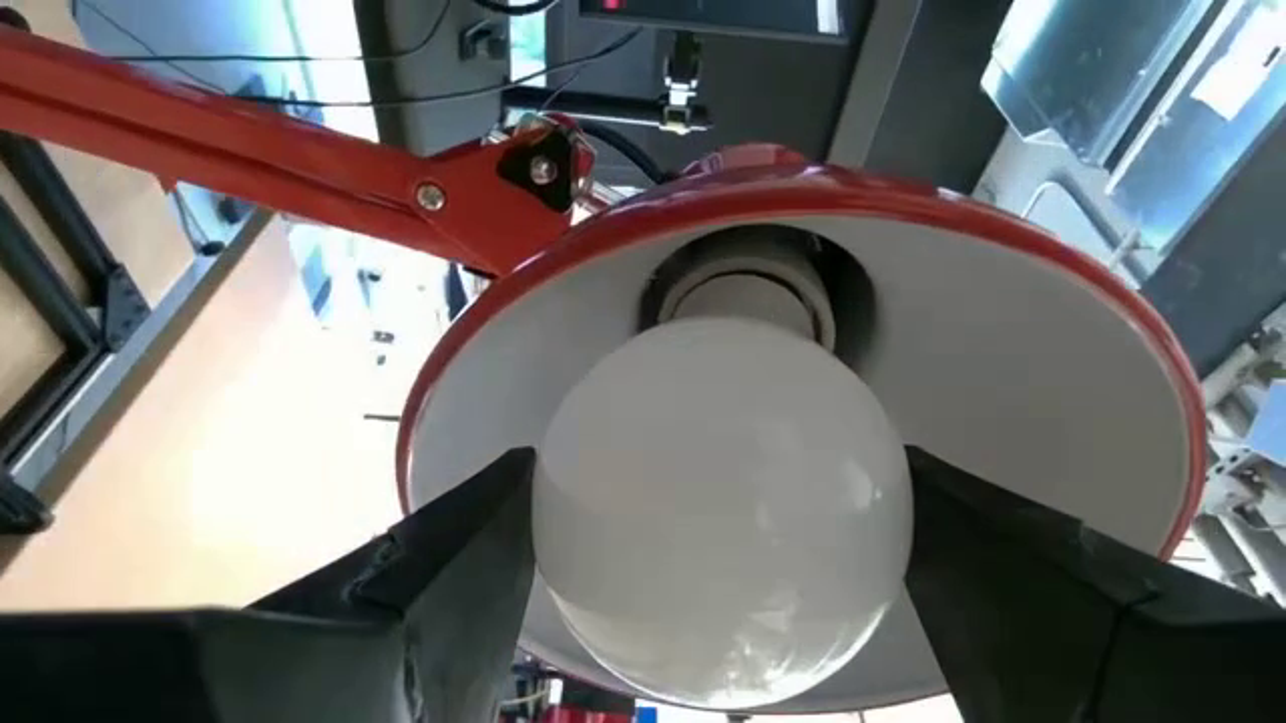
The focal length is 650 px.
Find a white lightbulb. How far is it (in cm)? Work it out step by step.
Location: (714, 483)
Opposite edges: (533, 512), (911, 512)
Size in the image = 911 - 533 = 378 px
Real size ≈ 5.3 cm
Distance from the camera = focal length * real size / size in the image = 650 * 5.3 / 378 = 9.1 cm
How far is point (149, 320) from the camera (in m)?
0.664
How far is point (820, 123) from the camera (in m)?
3.192
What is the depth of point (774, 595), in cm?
8.4
